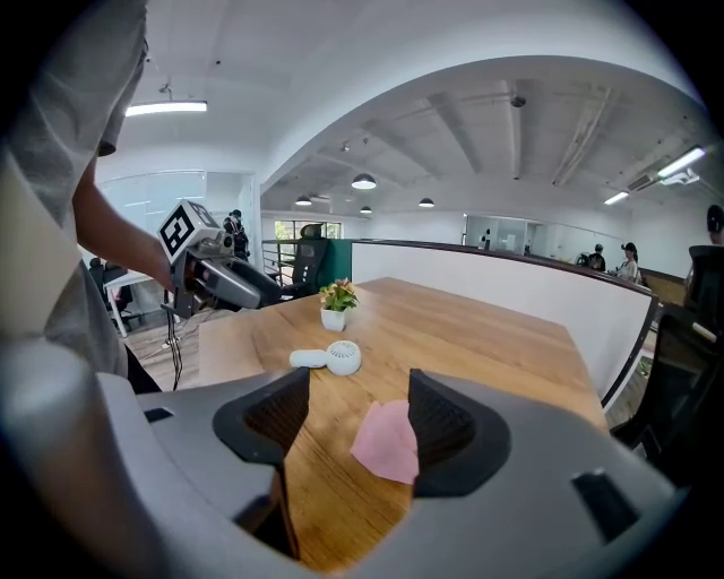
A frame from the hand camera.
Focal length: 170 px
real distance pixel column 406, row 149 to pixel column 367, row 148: 1.03 m.
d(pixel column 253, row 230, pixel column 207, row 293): 3.59 m.
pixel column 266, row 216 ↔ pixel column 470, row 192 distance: 6.35 m.
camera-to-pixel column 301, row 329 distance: 0.47 m.
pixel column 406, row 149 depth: 3.65 m.
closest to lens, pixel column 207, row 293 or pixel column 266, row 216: Pixel column 207, row 293.
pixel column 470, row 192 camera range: 4.44 m.
